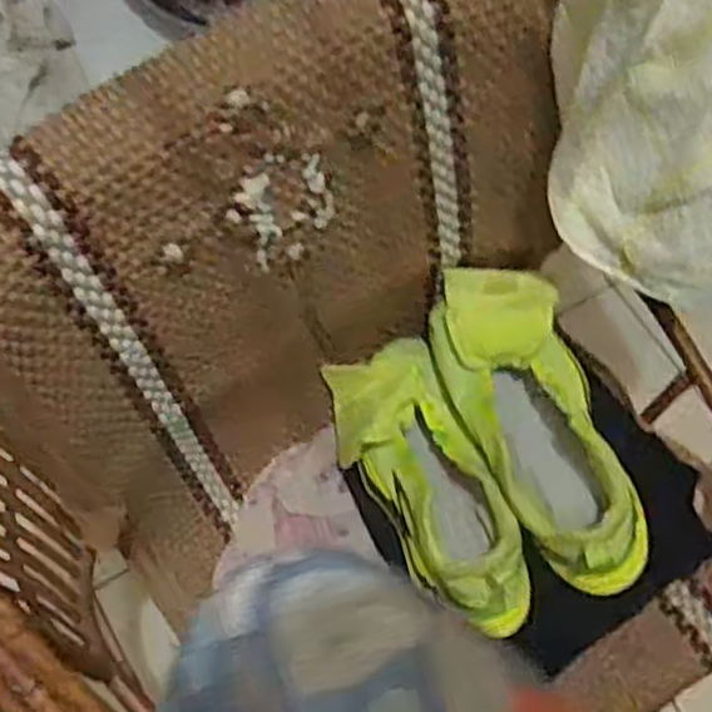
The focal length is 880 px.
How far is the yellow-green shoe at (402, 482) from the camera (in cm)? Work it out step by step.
Edges: (361, 363), (504, 638)
Actual size parallel to the image plane ≈ 27.6 cm
Apparent size = √((504 − 361)² + (638 − 363)²) = 310 px
Depth = focal length × actual size / apparent size = 880 × 27.6 / 310 = 78.3 cm
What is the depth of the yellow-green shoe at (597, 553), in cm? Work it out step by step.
Edges: (471, 268), (604, 596)
Actual size parallel to the image plane ≈ 30.8 cm
Apparent size = √((604 − 471)² + (596 − 268)²) = 354 px
Depth = focal length × actual size / apparent size = 880 × 30.8 / 354 = 76.6 cm
